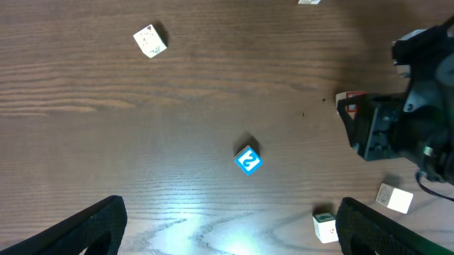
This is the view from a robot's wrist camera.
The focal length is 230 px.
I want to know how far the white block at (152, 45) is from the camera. 0.320 metres
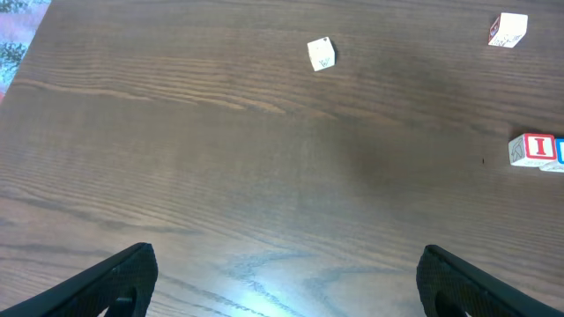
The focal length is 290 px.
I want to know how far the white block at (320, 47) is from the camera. 0.394 metres
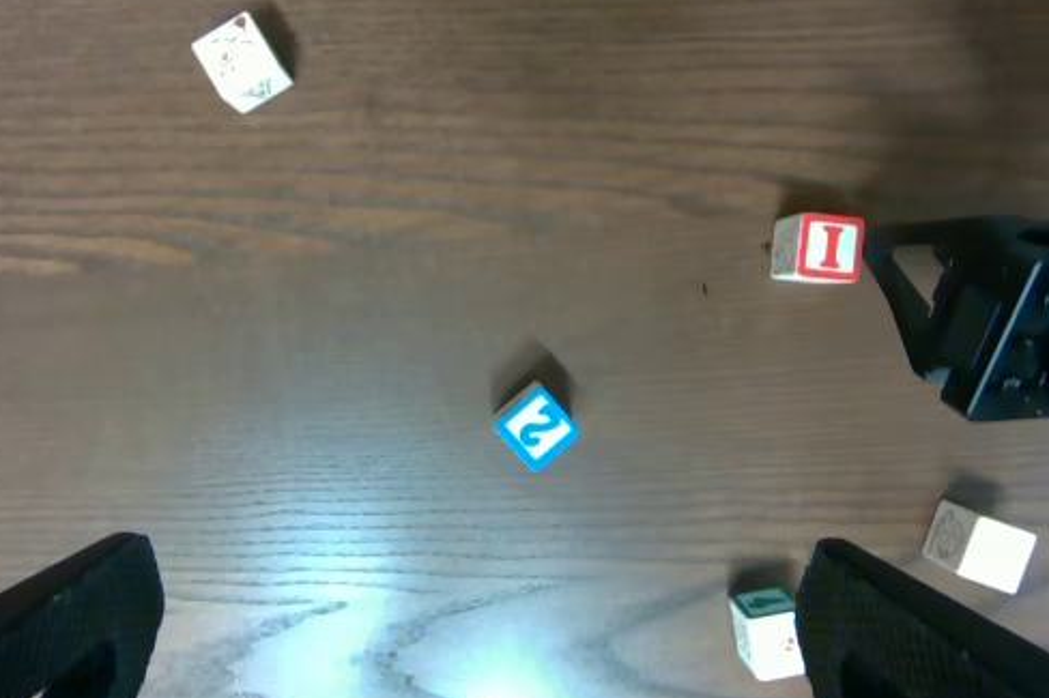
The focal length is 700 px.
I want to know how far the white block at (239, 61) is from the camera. 0.319 metres
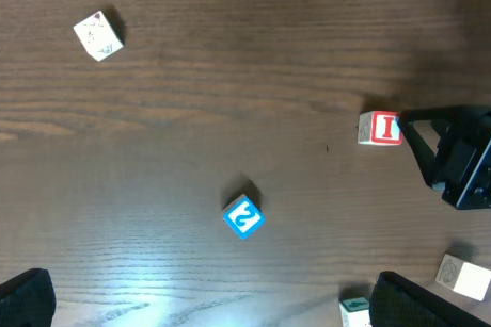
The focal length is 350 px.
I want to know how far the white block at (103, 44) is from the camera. 0.322 metres
